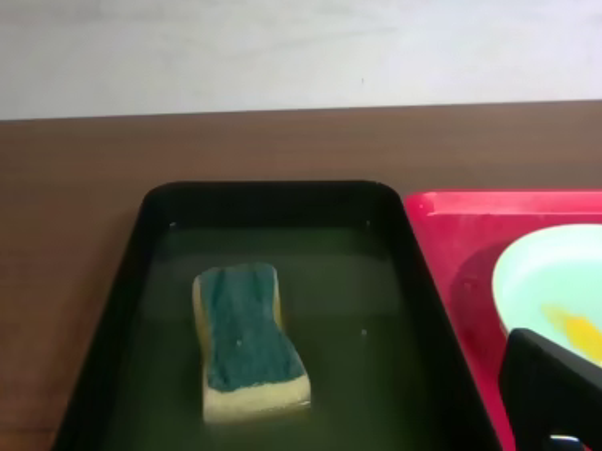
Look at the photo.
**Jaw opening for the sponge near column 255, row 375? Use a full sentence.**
The sponge near column 255, row 375 has a width of 0.048 m.

